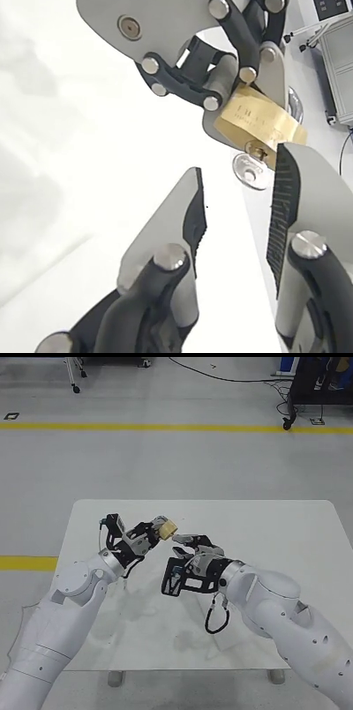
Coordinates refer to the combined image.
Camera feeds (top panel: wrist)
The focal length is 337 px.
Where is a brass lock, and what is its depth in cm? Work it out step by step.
Position in the image: (257, 117)
Endpoints: (246, 152), (278, 105)
Apparent size = sqrt((278 - 246)^2 + (152 - 105)^2) = 57 px
True size: about 2.8 cm
Distance from the camera = focal length * true size / apparent size = 337 * 2.8 / 57 = 16.6 cm
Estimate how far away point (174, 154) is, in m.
0.455
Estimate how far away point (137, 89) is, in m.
0.428
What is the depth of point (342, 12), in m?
2.809
